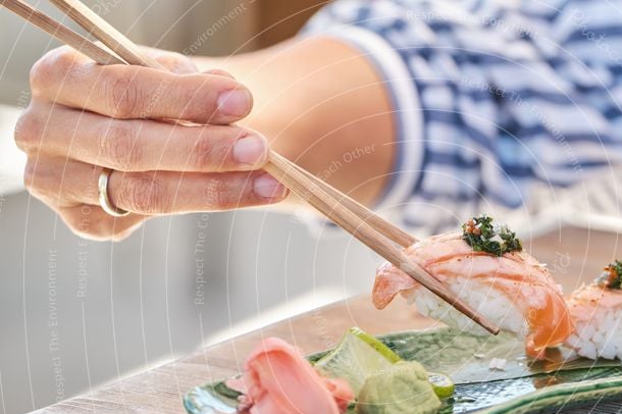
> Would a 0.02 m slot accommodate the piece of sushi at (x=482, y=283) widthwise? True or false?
false
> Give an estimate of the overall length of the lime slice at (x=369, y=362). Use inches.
about 1.8 in
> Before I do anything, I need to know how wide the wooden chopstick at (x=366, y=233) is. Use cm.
about 0.6 cm
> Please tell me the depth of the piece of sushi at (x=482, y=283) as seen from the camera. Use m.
about 0.560 m
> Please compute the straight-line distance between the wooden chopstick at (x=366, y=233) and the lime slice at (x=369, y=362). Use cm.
about 4.7 cm
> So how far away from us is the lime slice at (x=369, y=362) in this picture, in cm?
about 53.1 cm
